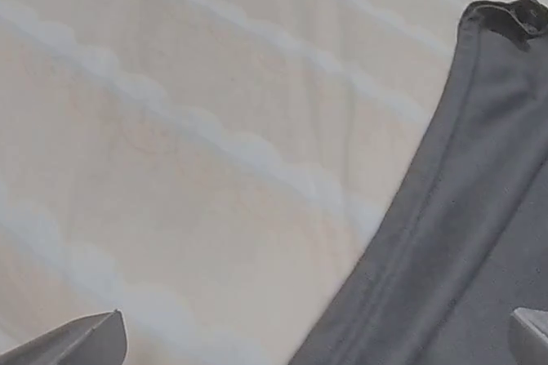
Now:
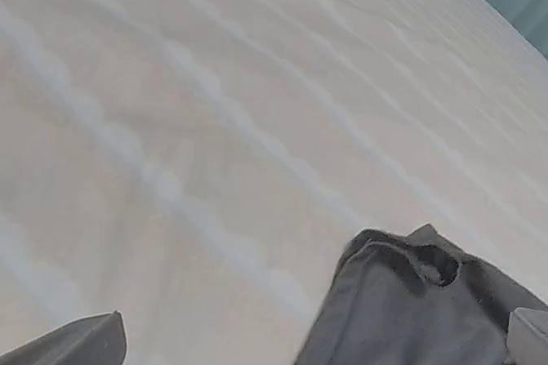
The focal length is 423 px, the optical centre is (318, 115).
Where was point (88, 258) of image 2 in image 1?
[288, 18]
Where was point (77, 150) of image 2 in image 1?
out of view
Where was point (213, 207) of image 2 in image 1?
out of view
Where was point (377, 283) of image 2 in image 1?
[491, 37]
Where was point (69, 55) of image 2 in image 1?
out of view
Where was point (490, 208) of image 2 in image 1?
out of view
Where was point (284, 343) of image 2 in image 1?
[437, 65]
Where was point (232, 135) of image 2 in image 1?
out of view
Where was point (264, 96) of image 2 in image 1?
out of view
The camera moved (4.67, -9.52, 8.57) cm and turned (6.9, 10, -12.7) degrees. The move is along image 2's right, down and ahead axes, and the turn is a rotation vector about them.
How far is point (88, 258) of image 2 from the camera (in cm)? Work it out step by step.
Match in image 1: (288, 18)
Lens distortion: too large to triangulate
Estimated depth ≈ 16.0 cm
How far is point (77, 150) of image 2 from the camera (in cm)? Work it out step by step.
Match in image 1: out of view, so can't triangulate
Estimated depth ≈ 18.7 cm
